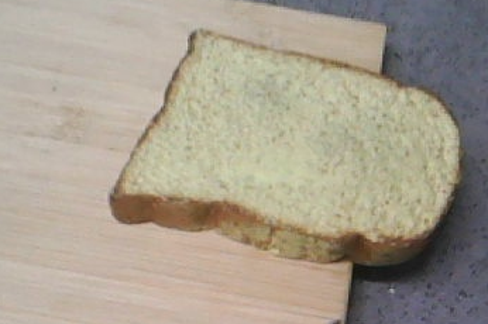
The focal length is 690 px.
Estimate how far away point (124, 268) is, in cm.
28.5
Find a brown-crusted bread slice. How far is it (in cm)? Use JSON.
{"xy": [305, 157], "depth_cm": 30.7}
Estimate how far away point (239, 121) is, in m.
0.32
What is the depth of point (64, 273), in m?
0.28
